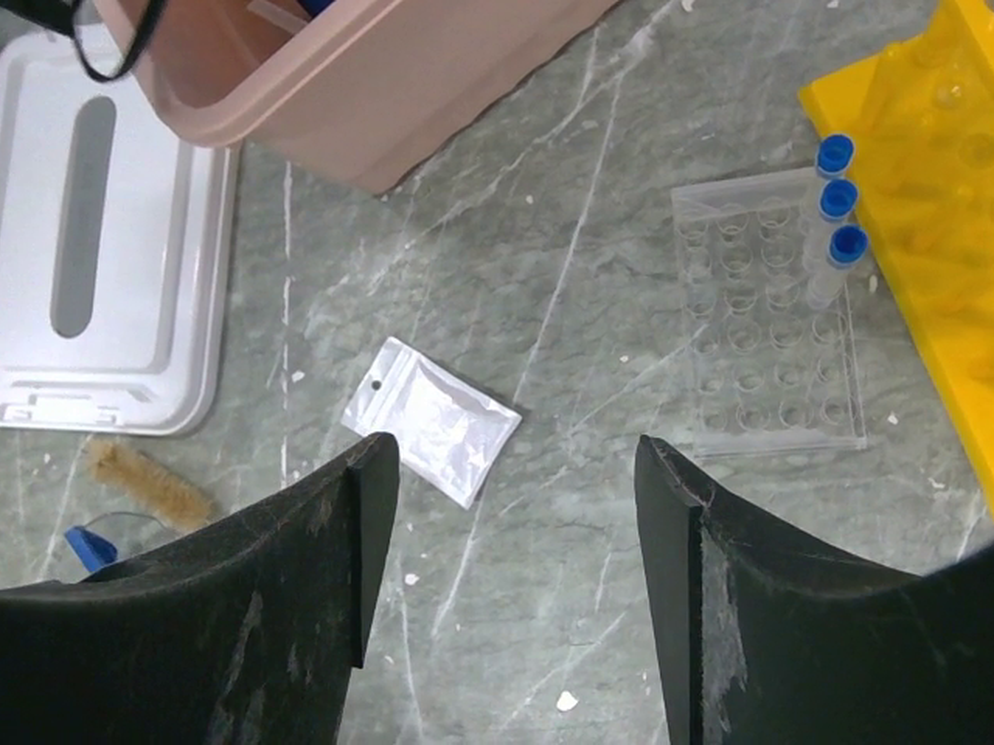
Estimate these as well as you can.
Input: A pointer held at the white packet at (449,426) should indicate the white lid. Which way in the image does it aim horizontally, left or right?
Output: Left
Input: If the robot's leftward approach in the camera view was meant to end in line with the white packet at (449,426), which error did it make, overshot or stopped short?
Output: Stopped short
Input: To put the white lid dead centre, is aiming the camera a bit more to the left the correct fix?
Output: Yes
